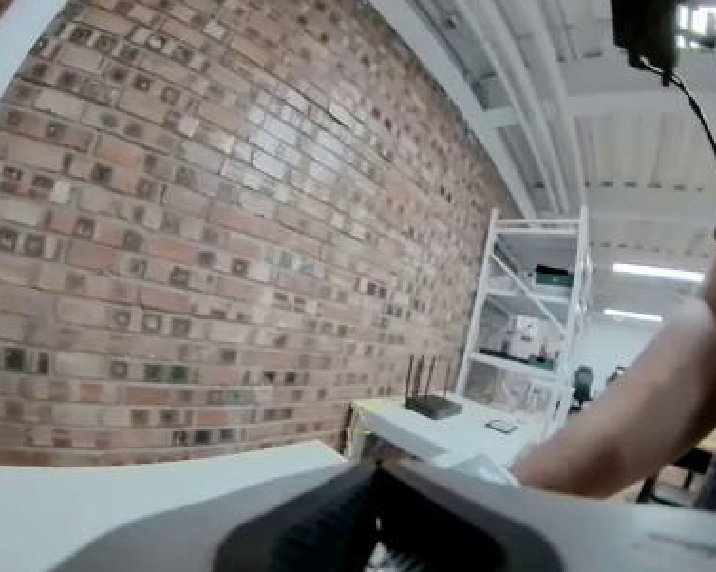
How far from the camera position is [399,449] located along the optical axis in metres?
0.92

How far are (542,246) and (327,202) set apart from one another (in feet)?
5.22

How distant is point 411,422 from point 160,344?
0.87 metres

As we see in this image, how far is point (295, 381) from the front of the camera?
0.89 meters

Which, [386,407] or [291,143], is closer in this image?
[291,143]

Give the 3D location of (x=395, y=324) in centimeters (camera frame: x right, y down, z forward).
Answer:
(16.9, 16.7, 125.1)

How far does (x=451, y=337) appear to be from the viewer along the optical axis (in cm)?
164.3

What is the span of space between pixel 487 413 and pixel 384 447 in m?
0.63

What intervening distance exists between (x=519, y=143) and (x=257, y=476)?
2.90 m

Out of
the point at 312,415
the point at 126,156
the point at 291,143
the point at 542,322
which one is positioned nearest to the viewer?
the point at 126,156

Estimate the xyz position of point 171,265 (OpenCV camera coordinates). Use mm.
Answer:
(-451, -60, 630)

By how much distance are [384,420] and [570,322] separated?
1.19 m

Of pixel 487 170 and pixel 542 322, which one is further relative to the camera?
pixel 542 322

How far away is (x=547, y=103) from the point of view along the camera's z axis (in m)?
1.51

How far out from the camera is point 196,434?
66.1 centimetres

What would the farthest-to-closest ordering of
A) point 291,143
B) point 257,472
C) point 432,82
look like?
point 432,82 → point 291,143 → point 257,472

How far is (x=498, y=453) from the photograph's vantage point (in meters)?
0.83

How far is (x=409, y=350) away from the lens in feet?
4.40

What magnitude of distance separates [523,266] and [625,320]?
3161 mm

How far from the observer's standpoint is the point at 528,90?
1373 millimetres

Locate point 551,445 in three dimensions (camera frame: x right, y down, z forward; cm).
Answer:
(14.2, 11.2, 16.4)

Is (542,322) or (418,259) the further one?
(542,322)

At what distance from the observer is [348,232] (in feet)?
3.34
